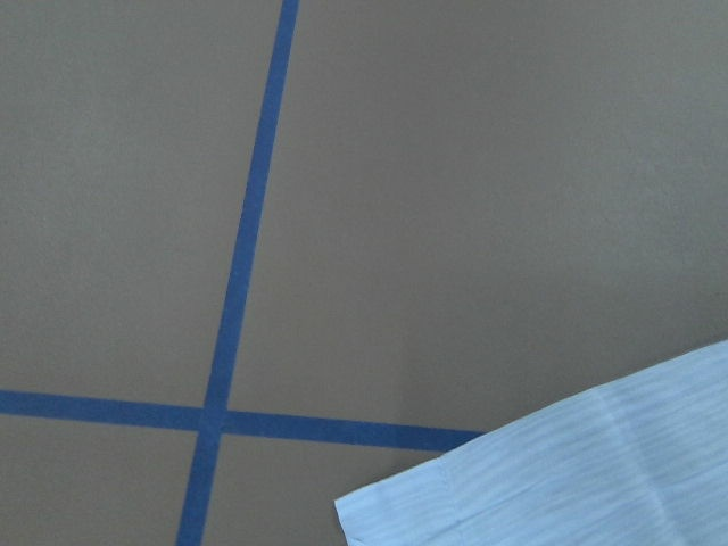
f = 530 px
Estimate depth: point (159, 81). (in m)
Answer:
0.293 m
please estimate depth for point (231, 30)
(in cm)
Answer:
31.0 cm
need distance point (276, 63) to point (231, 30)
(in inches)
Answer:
1.4 in
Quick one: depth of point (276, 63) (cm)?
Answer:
30.3 cm
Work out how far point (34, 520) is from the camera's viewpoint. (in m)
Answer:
0.210 m
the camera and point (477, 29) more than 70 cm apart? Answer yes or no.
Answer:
no
